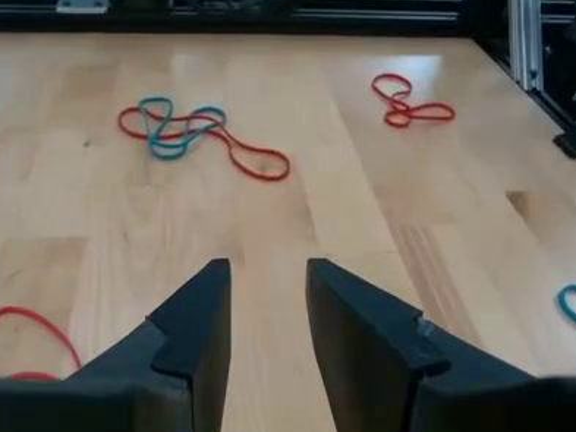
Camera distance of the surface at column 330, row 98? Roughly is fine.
roughly 16 in

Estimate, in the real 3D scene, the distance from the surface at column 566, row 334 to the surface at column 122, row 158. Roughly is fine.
roughly 11 in

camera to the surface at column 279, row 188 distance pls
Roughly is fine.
roughly 13 in

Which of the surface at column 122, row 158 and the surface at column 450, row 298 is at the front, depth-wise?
the surface at column 450, row 298

